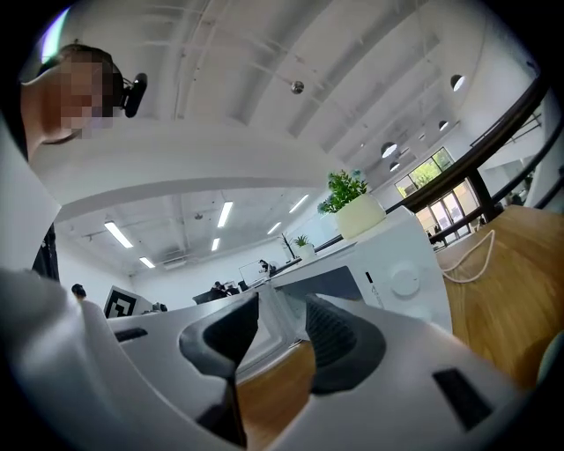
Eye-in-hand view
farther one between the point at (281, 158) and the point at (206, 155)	the point at (281, 158)
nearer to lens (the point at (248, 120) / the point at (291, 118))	the point at (248, 120)
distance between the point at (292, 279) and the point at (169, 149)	6 feet
